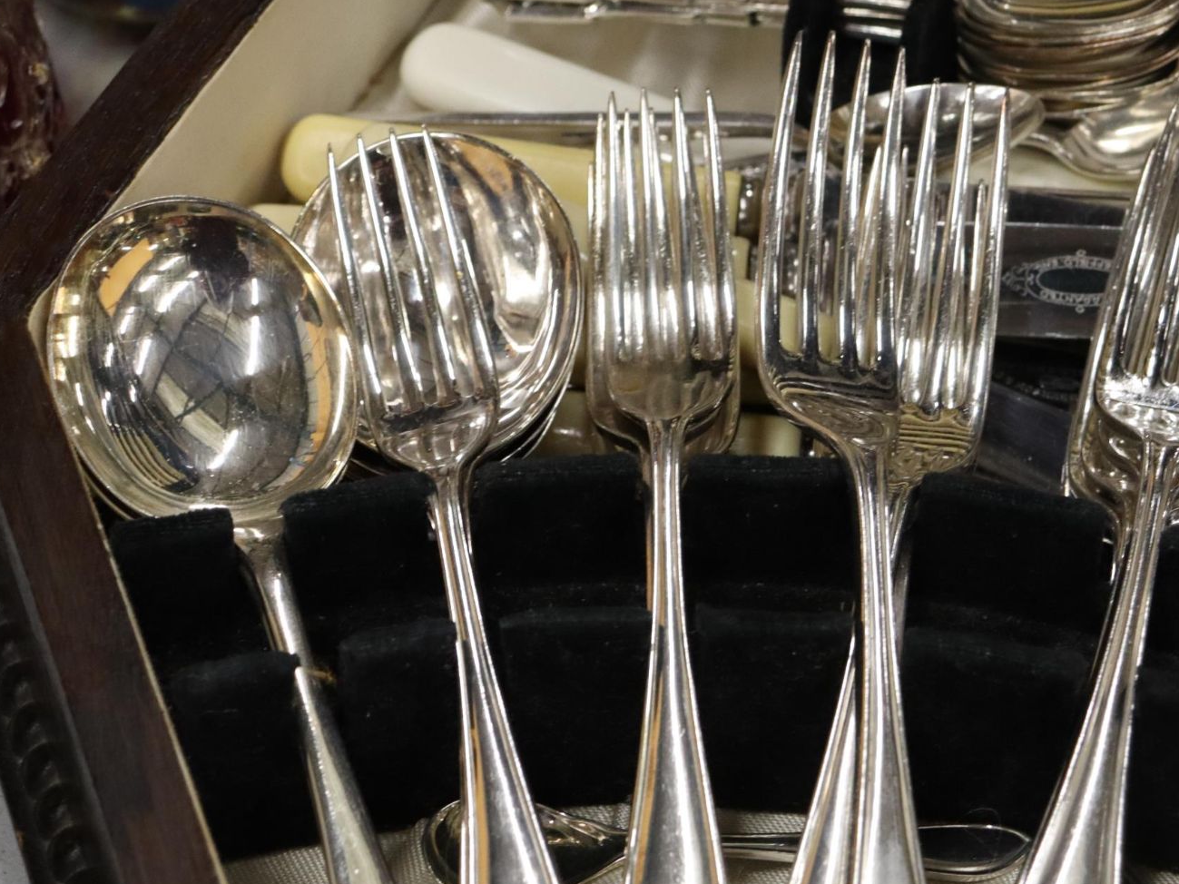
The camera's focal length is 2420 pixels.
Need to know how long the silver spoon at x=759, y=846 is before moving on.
approx. 102 millimetres

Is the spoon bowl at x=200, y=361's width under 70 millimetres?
yes

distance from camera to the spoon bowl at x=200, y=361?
approx. 432 millimetres

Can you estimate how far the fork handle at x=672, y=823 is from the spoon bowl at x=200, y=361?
approx. 129 millimetres

